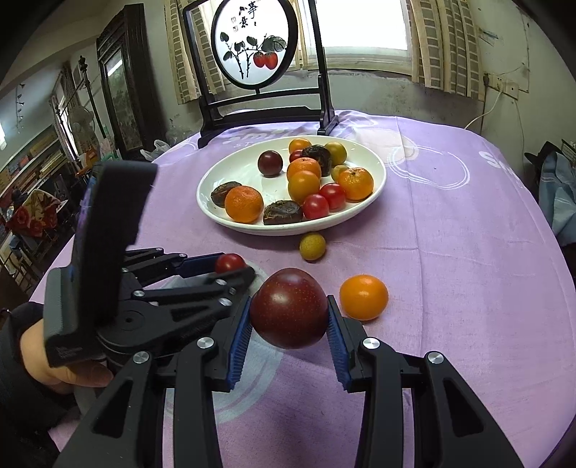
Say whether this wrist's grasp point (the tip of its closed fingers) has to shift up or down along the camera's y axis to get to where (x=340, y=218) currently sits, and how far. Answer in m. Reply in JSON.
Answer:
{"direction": "up", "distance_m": 0.061}

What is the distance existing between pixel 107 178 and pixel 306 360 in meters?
0.163

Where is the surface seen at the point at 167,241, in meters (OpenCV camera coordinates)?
(-0.164, -0.005, 0.268)

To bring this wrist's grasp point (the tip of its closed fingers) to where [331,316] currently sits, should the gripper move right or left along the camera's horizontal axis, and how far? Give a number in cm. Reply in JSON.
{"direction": "right", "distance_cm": 1.9}

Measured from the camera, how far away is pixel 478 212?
20.9 centimetres

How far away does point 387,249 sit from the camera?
207mm

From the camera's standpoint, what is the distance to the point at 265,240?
238mm

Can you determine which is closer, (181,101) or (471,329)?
(471,329)

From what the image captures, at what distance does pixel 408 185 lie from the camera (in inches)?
10.62

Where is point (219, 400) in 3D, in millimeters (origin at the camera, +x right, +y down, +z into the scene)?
(-52, 115, 129)

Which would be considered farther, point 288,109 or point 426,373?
point 288,109

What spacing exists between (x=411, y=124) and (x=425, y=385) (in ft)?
1.832

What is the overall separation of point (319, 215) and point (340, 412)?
17.6cm

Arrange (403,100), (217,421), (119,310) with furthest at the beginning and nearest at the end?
(403,100), (217,421), (119,310)

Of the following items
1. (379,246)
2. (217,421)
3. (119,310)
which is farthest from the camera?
(379,246)

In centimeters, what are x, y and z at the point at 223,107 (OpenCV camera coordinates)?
(-40.8, -85.2, 114.0)

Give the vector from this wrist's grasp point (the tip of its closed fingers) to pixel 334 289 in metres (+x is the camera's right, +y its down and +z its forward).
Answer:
(0.038, 0.002, 0.057)

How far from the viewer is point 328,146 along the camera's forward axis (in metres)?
0.311

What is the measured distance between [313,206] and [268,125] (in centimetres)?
43.3

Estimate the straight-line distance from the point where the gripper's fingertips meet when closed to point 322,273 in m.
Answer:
0.077

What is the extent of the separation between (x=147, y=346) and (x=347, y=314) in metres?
0.135

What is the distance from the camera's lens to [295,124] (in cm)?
51.3

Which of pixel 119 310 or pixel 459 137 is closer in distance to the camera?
pixel 119 310

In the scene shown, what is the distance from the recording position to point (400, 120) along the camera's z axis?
442mm

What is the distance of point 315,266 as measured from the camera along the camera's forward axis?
0.207 meters

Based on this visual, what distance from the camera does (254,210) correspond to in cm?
23.7

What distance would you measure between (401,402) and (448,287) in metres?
0.160
